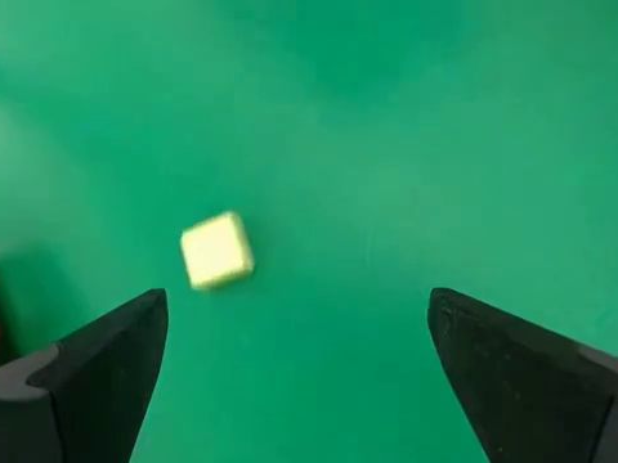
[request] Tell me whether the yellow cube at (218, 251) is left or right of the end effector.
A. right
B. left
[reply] B. left
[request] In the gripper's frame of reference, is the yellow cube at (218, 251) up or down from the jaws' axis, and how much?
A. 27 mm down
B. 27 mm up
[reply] A. 27 mm down
